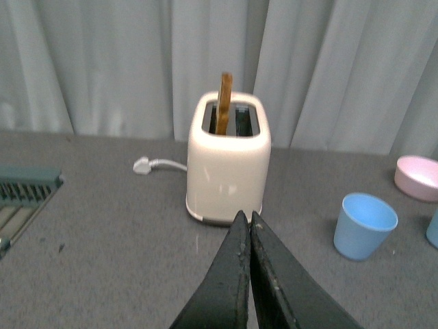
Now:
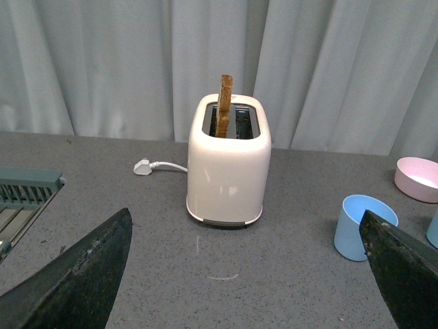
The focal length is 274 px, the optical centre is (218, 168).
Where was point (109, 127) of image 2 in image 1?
[108, 126]
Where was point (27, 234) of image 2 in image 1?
[26, 233]
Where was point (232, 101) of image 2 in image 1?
[232, 99]
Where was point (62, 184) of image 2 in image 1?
[61, 182]
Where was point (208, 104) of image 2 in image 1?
[208, 102]
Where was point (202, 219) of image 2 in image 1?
[201, 218]
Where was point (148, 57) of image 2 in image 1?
[148, 56]
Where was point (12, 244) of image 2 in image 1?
[11, 242]
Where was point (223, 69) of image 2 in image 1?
[223, 67]
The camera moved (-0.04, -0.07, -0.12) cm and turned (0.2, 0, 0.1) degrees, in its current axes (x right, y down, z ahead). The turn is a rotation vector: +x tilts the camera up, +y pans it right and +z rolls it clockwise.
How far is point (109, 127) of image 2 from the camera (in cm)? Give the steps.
Same point in image 1: (108, 126)
Lens distortion: small
Without the rotation = (108, 126) rotated by (-0.2, 0, -0.1) degrees = (108, 127)
Disparity in x = 108 - 109 = -1 px, too small to triangulate
Estimated depth ≈ 72.5 cm
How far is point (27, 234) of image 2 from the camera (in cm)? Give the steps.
Same point in image 1: (26, 233)
Lens distortion: small
Without the rotation = (26, 233) rotated by (-0.2, 0, -0.1) degrees = (26, 234)
Disparity in x = 26 - 27 = -1 px, too small to triangulate
Estimated depth ≈ 44.1 cm
